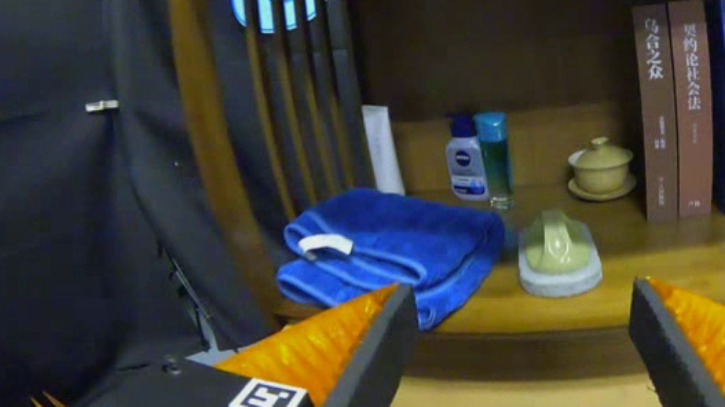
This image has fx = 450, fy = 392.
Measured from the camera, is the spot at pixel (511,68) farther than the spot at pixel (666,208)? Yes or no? Yes
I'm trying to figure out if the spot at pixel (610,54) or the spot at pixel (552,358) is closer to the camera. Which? spot at pixel (552,358)
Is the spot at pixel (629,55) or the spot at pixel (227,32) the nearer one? spot at pixel (629,55)
